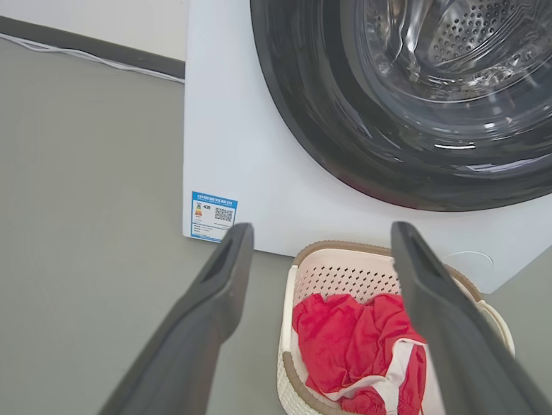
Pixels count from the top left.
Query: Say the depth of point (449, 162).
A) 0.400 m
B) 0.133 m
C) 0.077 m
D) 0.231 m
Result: A) 0.400 m
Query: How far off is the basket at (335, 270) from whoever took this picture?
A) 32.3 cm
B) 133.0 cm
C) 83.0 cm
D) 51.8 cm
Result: D) 51.8 cm
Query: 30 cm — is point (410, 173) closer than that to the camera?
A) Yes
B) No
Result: B) No
